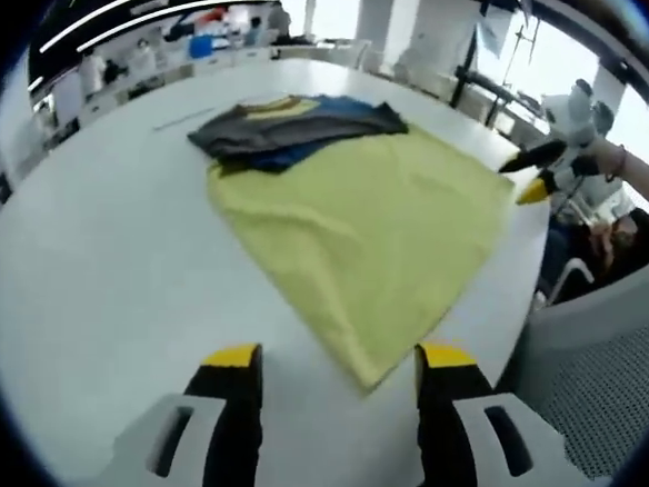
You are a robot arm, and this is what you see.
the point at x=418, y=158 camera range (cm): 28.6
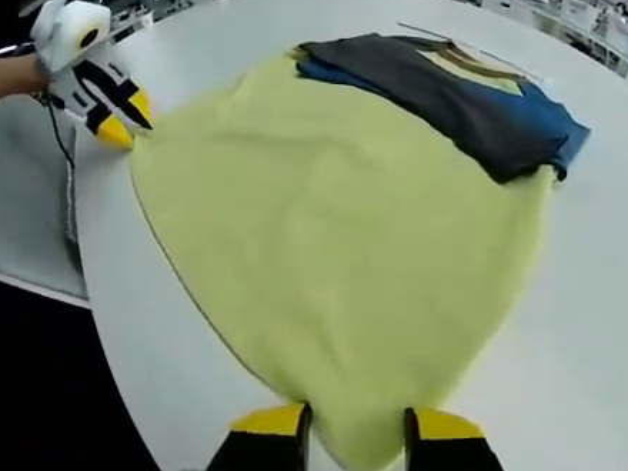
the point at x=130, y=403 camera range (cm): 11.9
